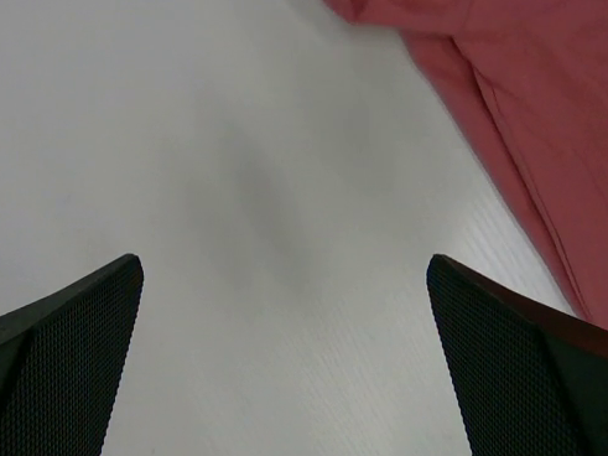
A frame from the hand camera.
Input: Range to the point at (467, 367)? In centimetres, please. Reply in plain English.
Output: Close to 12.4 centimetres.
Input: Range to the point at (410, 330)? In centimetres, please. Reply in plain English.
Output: Close to 30.7 centimetres.
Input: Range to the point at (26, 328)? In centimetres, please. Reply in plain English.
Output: Close to 9.1 centimetres.
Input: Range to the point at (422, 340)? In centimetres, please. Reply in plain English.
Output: Close to 30.6 centimetres.
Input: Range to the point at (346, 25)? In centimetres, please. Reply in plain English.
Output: Close to 29.9 centimetres.
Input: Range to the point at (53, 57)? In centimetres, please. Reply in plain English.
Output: Close to 34.9 centimetres.
